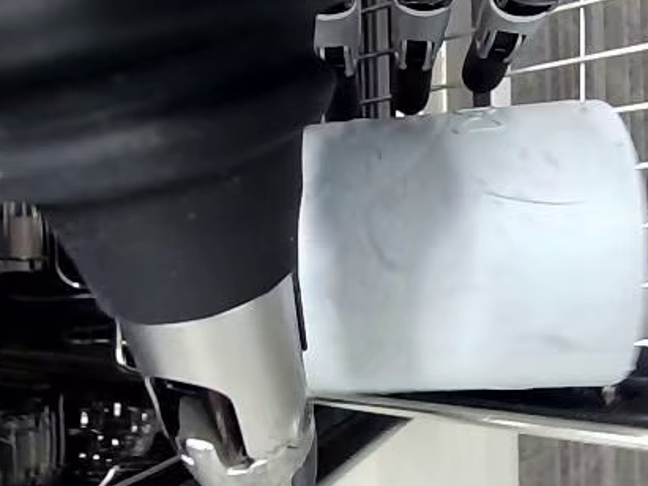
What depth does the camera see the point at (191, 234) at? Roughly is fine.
6 centimeters
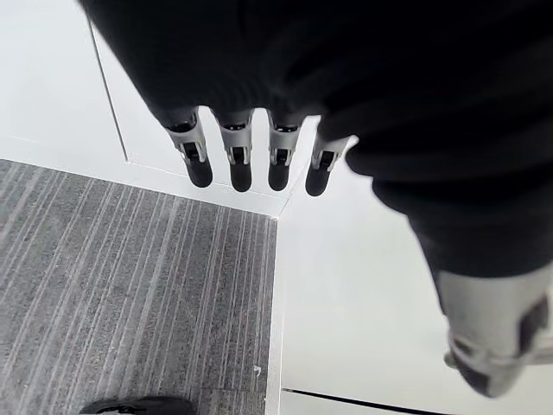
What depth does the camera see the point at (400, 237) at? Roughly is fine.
23 centimeters
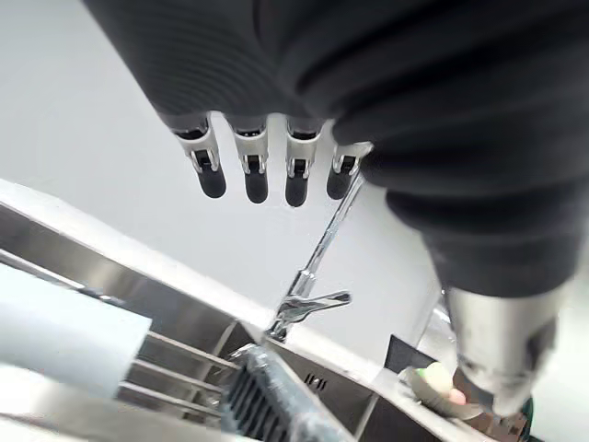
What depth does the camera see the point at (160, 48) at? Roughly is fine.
7 centimeters
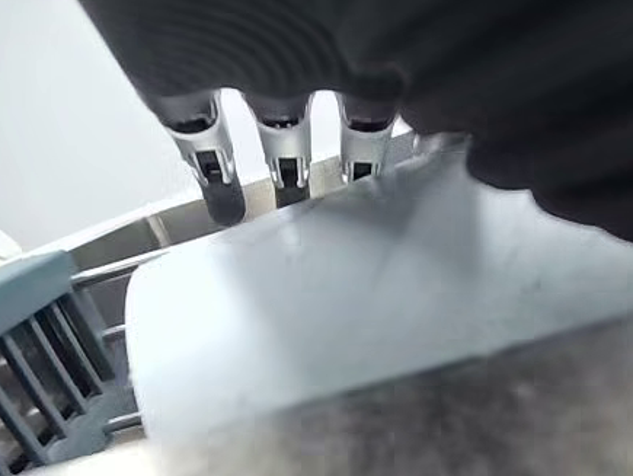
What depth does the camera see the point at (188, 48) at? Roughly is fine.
7 centimeters
